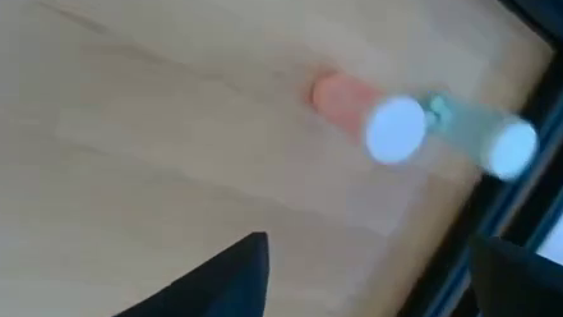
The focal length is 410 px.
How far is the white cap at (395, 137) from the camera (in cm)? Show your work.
True size ≈ 2.6 cm
Opposite edges: (395, 96), (395, 162)
Size in the image = 162 - 96 = 66 px
Depth = focal length × true size / size in the image = 410 × 2.6 / 66 = 16.2 cm
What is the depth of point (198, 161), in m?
0.197
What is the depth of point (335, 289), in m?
0.269
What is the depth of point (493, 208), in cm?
28.2
